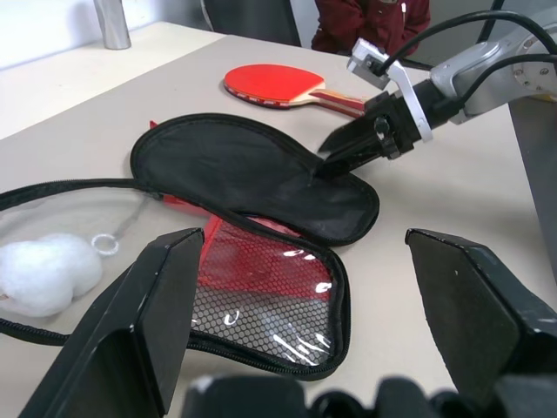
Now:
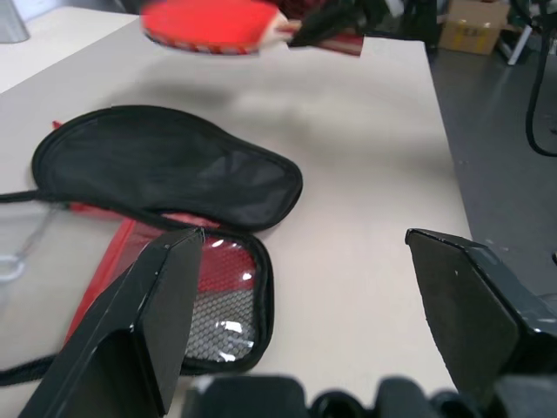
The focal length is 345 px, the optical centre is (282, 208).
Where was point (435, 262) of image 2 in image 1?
on the gripper
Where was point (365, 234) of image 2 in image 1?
hidden
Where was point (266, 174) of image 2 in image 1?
[344, 194]
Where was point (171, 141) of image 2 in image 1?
[254, 151]
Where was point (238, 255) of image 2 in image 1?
[315, 266]
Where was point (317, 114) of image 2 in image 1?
hidden
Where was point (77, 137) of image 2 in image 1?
[170, 137]
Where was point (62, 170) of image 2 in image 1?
[157, 164]
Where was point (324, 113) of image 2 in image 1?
hidden
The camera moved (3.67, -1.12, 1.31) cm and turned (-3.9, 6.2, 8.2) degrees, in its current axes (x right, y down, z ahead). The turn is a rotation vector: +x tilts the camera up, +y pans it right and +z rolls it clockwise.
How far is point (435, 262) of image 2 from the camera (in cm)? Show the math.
Same point in image 1: it moves with the camera, so can't triangulate
Depth by eye ≈ 8.9 cm
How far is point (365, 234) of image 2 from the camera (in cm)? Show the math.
Same point in image 1: hidden, so can't triangulate
Depth by eye ≈ 30.5 cm
